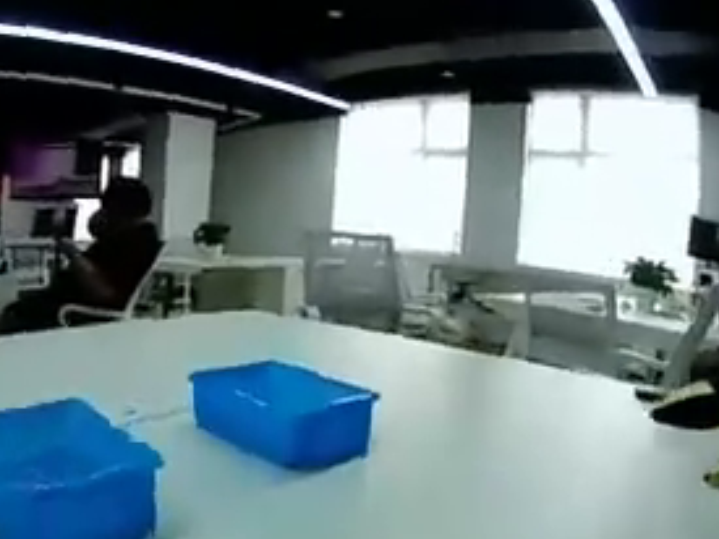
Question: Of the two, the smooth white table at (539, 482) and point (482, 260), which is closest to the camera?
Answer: smooth white table at (539, 482)

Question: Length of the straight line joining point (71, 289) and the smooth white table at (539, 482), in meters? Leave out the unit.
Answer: 2.30

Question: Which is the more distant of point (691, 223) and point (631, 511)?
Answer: point (691, 223)

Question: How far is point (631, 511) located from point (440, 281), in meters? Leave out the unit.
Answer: 4.79

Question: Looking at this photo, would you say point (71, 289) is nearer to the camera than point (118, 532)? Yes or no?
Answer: No.

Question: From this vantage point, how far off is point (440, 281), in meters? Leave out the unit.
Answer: 5.15

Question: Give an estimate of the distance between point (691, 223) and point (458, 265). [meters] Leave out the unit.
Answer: 2.17

